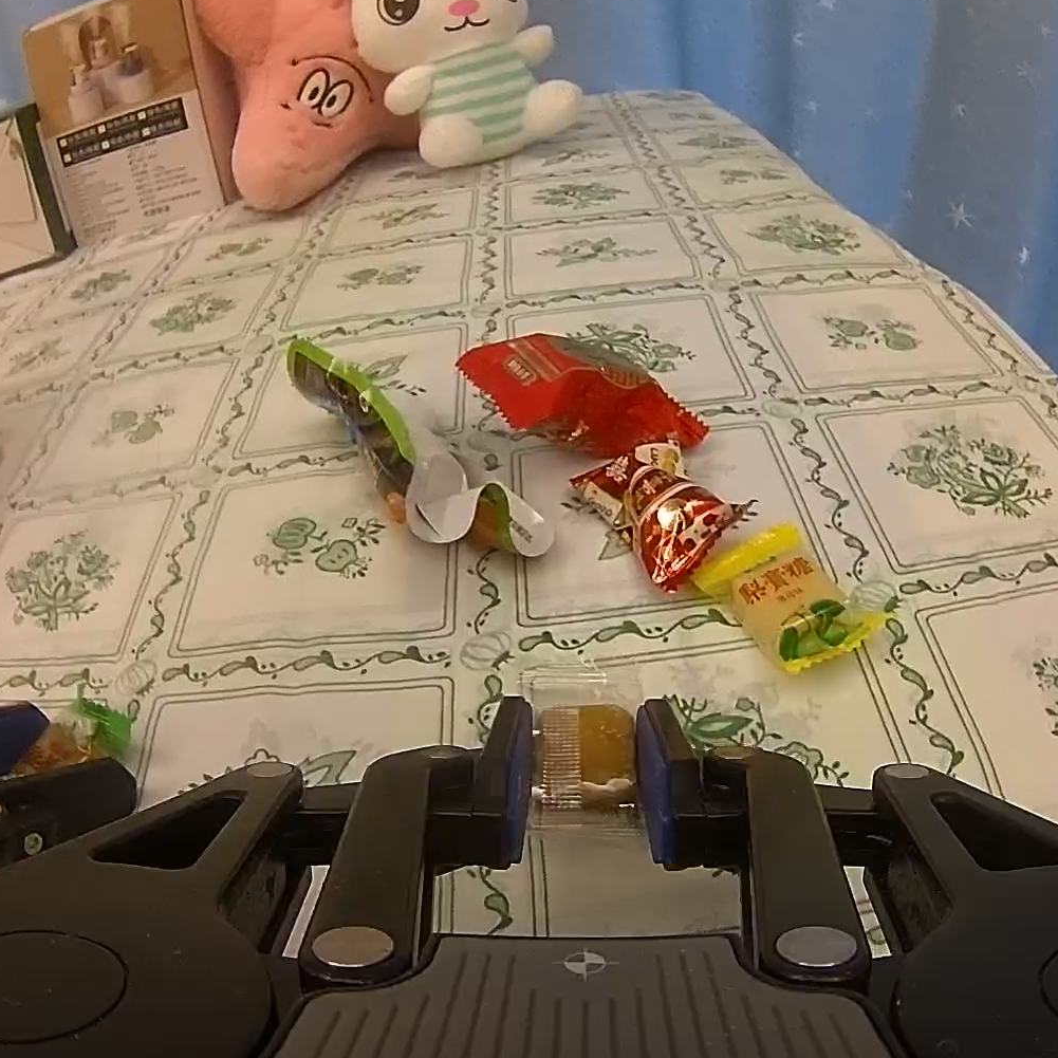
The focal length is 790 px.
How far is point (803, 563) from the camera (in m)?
0.191
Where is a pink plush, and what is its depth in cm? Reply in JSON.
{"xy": [312, 106], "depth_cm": 45.2}
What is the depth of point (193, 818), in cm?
7.7
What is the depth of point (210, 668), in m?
0.195
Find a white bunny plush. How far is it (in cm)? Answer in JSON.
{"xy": [435, 19], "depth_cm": 40.9}
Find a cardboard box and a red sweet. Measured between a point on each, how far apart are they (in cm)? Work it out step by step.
Cardboard box: at (136, 100), depth: about 42.6 cm
Red sweet: at (553, 387), depth: about 21.7 cm
Gap in the image plane: about 39.7 cm
Depth gap = 42.6 - 21.7 = 20.9 cm
Distance = sqrt(gap in the image plane^2 + depth gap^2) = sqrt(39.7^2 + 20.9^2) = 44.9 cm
